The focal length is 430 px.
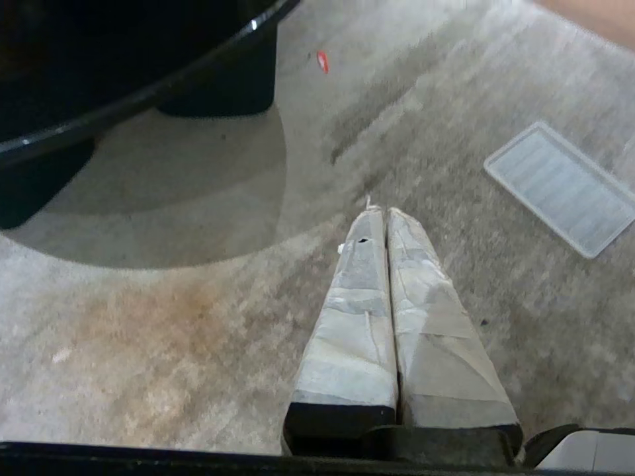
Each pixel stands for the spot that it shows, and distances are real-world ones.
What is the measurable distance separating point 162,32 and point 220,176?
45.9 centimetres

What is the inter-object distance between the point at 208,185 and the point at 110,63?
463mm

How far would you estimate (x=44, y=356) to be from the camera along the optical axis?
2.284ft

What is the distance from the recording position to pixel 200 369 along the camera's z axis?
0.677m

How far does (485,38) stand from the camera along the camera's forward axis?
1.005m

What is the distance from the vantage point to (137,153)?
2.854ft

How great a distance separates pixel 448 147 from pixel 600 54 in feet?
1.619

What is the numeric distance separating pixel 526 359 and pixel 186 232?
62.0 centimetres

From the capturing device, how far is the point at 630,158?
834 millimetres

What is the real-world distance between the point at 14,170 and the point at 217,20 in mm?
527

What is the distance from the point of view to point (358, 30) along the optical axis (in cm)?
102.3

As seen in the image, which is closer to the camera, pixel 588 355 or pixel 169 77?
pixel 169 77

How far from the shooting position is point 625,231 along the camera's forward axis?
760 mm

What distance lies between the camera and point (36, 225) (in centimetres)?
80.5

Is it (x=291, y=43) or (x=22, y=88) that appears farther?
(x=291, y=43)

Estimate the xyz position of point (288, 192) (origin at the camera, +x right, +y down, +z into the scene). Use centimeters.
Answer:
(-5.3, -8.5, 81.8)

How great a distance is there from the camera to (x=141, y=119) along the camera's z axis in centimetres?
90.8

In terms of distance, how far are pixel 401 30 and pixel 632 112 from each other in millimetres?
549

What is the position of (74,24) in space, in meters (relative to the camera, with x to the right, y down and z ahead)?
(-0.218, -0.192, 0.398)

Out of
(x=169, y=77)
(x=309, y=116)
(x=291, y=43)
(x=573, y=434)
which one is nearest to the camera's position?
(x=169, y=77)

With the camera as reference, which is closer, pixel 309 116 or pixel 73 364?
pixel 73 364

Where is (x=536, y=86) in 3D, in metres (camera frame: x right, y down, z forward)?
(0.490, -0.339, 0.930)

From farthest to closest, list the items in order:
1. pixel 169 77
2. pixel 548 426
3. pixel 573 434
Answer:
pixel 548 426
pixel 573 434
pixel 169 77
